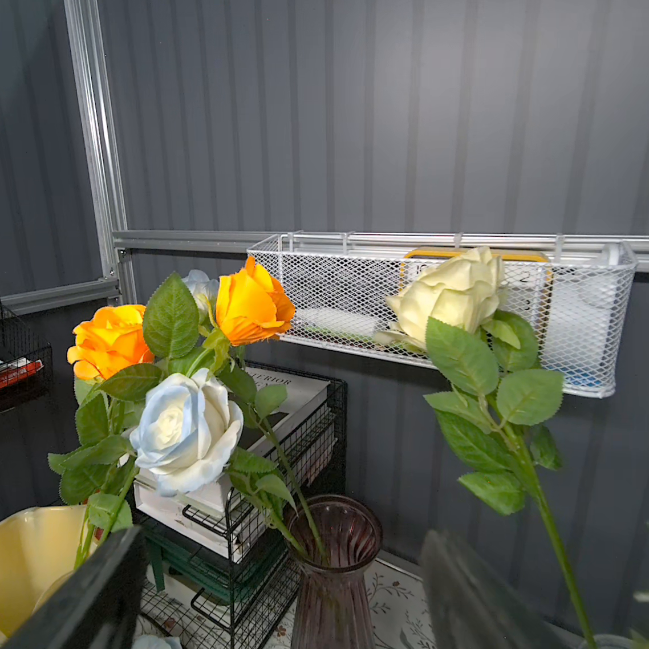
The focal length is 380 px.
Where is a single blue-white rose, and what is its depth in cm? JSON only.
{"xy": [186, 434], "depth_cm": 25.4}
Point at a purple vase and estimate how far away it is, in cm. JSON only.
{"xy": [334, 588], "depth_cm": 34.1}
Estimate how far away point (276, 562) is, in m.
0.48
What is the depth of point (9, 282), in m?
0.66
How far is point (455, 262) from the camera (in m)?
0.26
